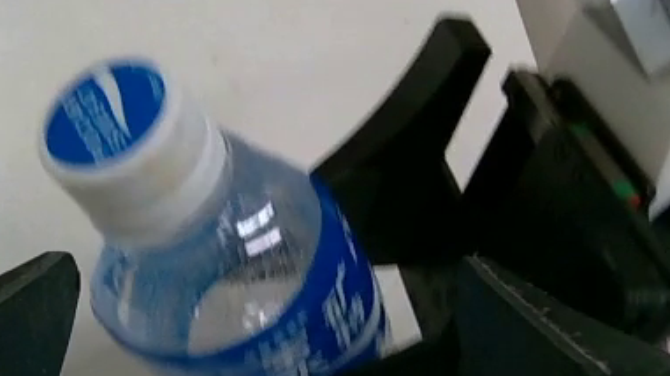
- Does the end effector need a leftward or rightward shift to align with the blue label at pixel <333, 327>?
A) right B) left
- A) right
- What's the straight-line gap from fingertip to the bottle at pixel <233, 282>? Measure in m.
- 0.014 metres.
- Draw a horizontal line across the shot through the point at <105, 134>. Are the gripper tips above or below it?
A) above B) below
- B) below
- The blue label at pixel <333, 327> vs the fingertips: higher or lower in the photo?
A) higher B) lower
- B) lower
